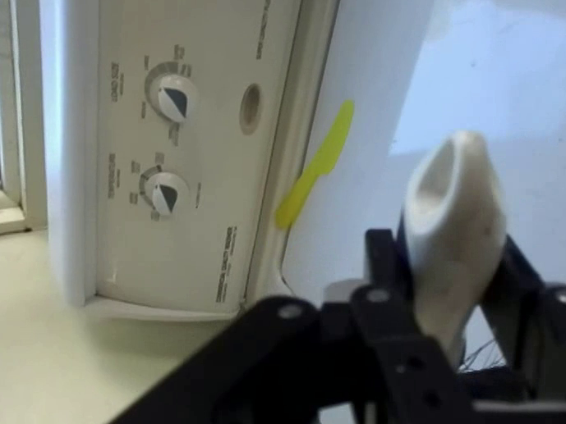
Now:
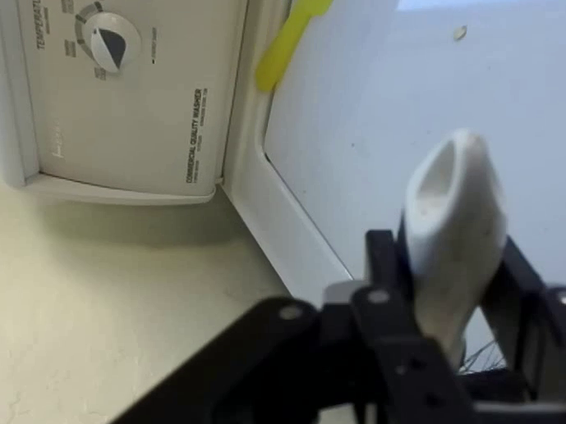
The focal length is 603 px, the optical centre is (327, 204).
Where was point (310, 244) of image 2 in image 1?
hidden
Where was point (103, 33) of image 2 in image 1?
[162, 187]
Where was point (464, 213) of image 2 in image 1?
moved
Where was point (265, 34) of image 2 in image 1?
[283, 186]
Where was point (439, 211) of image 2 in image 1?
moved
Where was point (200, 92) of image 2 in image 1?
[232, 229]
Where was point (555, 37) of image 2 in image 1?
hidden
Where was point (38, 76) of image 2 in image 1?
[106, 219]
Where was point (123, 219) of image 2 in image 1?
[158, 336]
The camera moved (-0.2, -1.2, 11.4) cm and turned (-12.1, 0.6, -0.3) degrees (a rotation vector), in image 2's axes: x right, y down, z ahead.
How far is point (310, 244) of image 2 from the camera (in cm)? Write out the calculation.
Same point in image 1: hidden, so can't triangulate
Depth by eye ≈ 44.9 cm
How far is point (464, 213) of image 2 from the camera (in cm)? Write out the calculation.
Same point in image 1: it moved, so can't triangulate
Depth by eye ≈ 14.6 cm
